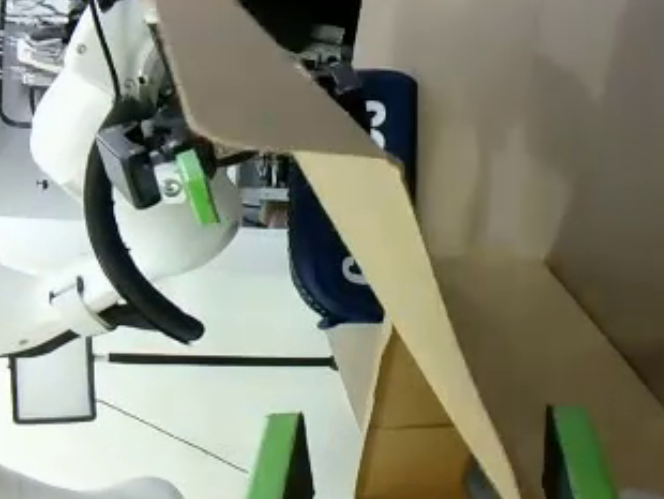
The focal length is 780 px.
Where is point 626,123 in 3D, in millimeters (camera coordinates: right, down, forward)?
(138, -59, 343)

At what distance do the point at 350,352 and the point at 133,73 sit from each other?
0.435m

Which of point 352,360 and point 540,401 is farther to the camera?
point 352,360

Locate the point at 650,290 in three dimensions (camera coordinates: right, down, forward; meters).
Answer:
(0.140, 0.019, 0.323)

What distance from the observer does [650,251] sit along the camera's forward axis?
323 millimetres

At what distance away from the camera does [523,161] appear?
0.443 metres

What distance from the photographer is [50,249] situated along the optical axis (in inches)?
76.25

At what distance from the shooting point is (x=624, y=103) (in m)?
0.343

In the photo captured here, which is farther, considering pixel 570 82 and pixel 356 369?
pixel 356 369

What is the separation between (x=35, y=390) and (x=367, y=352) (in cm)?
57.8

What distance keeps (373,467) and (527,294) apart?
149 millimetres

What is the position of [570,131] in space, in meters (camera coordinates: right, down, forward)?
(0.126, -0.062, 0.394)

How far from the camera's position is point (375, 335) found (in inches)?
28.32

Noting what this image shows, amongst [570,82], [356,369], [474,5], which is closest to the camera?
[570,82]

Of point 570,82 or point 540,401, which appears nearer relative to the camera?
point 540,401

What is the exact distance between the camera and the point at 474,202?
1.689 ft

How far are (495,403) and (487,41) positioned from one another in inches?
11.17

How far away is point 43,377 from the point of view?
1.076 meters

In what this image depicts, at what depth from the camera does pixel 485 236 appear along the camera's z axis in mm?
493

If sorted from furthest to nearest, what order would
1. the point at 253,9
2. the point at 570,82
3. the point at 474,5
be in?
the point at 253,9
the point at 474,5
the point at 570,82

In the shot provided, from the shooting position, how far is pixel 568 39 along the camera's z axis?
392 millimetres

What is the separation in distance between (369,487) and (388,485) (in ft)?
0.041

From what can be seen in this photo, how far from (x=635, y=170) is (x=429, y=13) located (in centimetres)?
31.3
